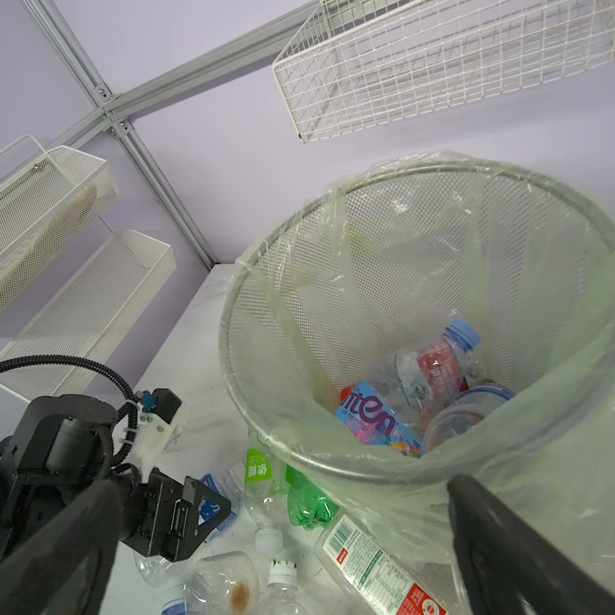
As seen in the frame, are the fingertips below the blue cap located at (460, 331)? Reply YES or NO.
YES
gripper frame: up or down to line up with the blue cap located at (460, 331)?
down
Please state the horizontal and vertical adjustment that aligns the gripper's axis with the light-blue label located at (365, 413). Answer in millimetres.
91 mm right, 170 mm down
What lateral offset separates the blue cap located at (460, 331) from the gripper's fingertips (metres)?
0.187 m right
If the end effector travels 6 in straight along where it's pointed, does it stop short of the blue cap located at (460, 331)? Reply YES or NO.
YES
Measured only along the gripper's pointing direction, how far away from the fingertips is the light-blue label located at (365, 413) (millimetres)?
203 mm
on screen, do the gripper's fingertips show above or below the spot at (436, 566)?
above
